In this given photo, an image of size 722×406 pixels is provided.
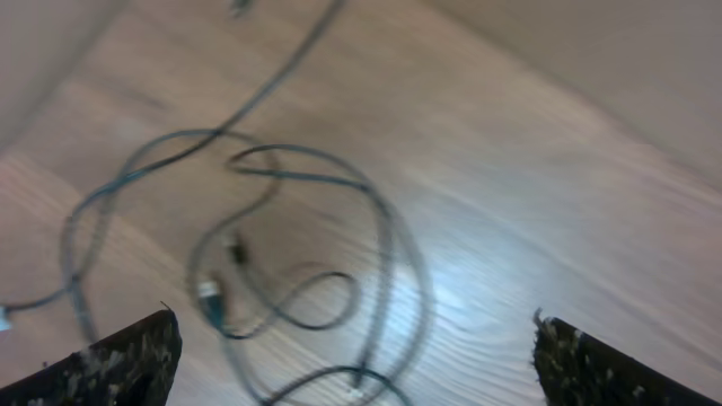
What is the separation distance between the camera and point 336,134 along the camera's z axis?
0.376 meters

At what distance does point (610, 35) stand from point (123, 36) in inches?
20.01

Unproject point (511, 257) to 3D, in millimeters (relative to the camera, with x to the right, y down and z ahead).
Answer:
(151, 54, 369)

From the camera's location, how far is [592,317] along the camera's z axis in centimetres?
36.5

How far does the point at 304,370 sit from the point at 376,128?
0.250m

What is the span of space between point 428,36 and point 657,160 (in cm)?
27.8

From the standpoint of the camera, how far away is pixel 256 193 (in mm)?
367

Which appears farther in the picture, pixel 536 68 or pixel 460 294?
pixel 536 68

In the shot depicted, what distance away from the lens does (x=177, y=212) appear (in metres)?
0.362

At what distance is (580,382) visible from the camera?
0.256ft

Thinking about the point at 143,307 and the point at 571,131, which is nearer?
the point at 143,307

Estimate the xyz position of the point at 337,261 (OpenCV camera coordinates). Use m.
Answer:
(-0.024, 0.056, 0.362)

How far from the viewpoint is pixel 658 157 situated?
387mm

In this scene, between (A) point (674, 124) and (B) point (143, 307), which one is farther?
(A) point (674, 124)

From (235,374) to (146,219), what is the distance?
17.5 centimetres

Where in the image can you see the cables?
[389,243]

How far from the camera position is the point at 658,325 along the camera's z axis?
0.367 m

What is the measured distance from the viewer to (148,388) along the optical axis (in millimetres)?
83
